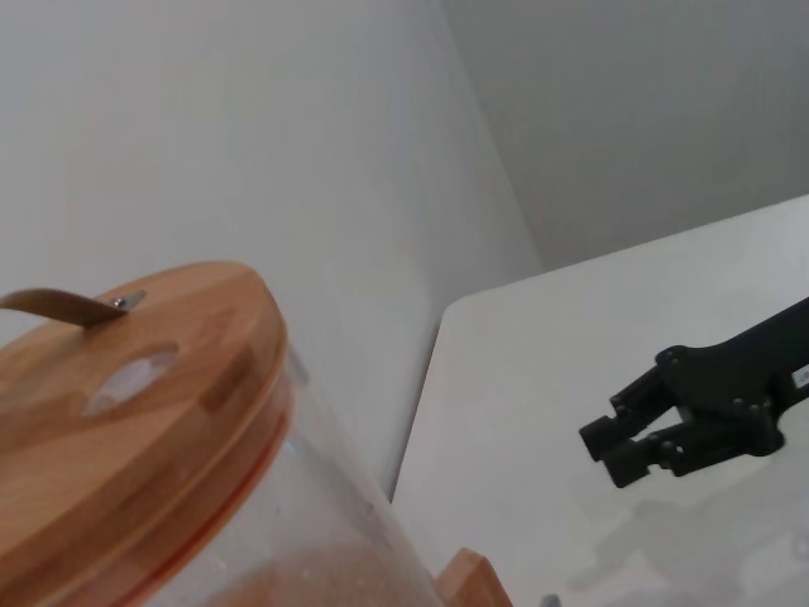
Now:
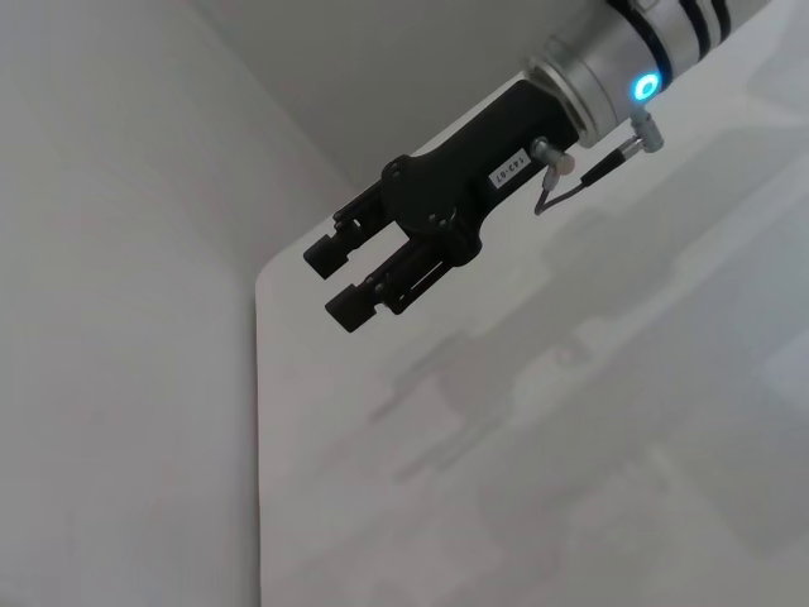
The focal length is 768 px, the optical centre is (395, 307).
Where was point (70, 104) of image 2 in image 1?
[365, 126]
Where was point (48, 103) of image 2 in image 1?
[352, 121]
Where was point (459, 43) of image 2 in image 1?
[693, 172]
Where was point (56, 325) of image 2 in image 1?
[308, 287]
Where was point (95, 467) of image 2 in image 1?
[301, 401]
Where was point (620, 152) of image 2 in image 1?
out of view
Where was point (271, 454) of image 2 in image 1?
[419, 452]
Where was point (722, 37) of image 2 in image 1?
out of view
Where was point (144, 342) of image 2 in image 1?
[358, 325]
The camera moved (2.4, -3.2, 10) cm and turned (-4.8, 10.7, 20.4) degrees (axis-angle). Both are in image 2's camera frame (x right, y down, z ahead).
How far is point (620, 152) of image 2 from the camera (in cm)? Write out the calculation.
Match in image 1: out of view, so can't triangulate
Estimated depth ≈ 36.9 cm
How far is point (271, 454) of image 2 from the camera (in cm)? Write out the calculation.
Match in image 1: (419, 452)
Lens distortion: small
Without the rotation = (419, 452) rotated by (4.8, -10.7, -20.4) degrees = (316, 396)
Shift in y = 396 − 454 = -58 px
Pixels from centre = 396 − 307 = 89 px
Depth = (focal length × move down − pixels from centre × move ahead) ÷ shift = (768 × (-3.2) − 89 × 10) ÷ (-58) = (-2457.6 − 890) ÷ (-58) = -3347.6 ÷ (-58) = 57.7 cm
